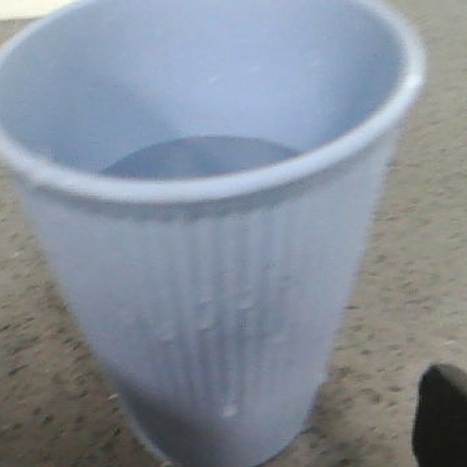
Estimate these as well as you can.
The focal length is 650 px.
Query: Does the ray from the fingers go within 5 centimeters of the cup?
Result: yes
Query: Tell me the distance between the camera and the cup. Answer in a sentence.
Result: The range from the camera to the cup is 11 centimeters.
